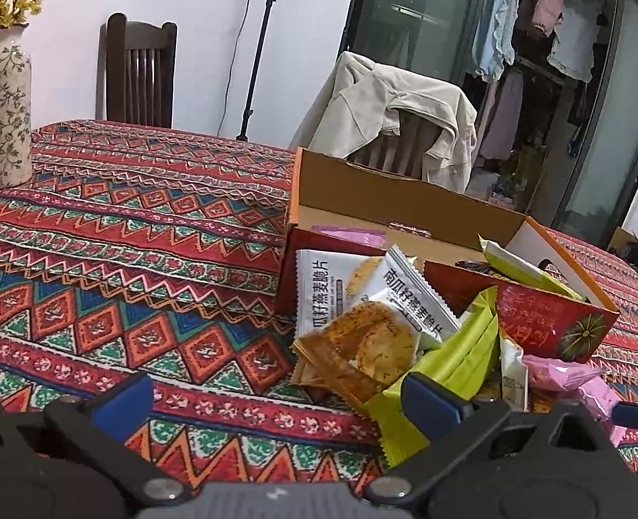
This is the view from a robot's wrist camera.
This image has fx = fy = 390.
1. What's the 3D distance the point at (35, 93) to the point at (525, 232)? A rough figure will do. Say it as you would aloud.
eighty-one centimetres
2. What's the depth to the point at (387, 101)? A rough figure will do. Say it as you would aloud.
one hundred eighteen centimetres
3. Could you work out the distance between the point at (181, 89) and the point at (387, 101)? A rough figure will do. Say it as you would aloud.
seventy-two centimetres
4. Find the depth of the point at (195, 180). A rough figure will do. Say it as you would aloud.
forty-seven centimetres
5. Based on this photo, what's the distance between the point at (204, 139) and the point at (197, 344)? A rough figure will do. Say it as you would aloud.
fifty-one centimetres
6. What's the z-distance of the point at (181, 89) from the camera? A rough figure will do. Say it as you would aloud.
one hundred twenty-four centimetres
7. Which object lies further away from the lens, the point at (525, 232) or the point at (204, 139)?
the point at (204, 139)
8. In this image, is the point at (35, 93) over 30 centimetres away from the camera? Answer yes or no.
yes
